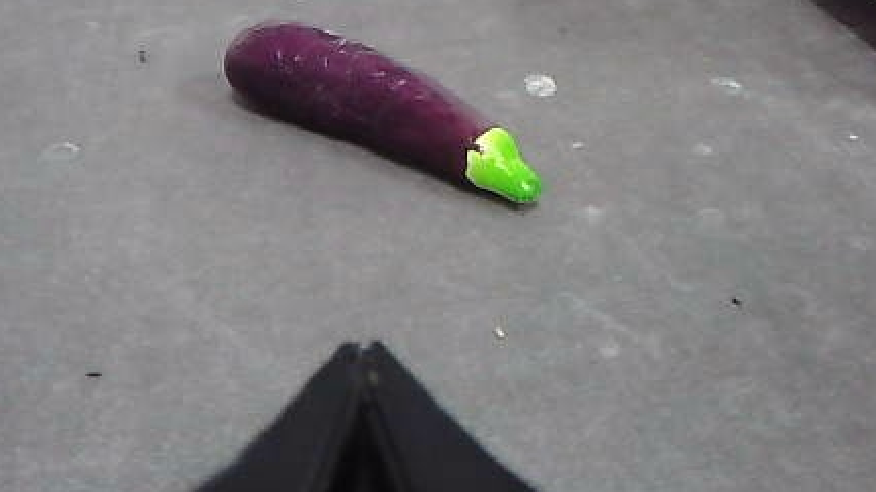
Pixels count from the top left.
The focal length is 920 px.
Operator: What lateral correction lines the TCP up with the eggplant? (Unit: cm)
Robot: Should be 0.6 cm to the right.
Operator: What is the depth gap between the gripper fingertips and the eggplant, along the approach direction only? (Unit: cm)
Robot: 26.9 cm ahead.
